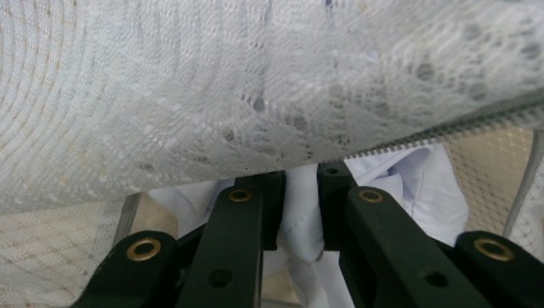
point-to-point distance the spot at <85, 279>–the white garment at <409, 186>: 0.151 m
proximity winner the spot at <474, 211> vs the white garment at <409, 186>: the white garment at <409, 186>
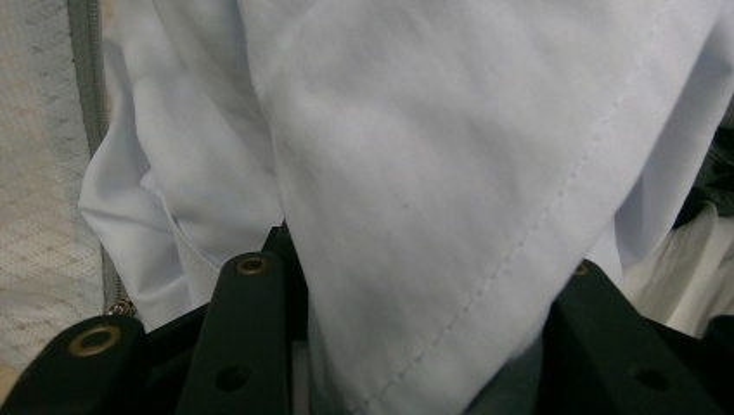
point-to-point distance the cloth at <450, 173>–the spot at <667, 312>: 0.206 m
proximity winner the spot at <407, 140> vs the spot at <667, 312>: the spot at <407, 140>
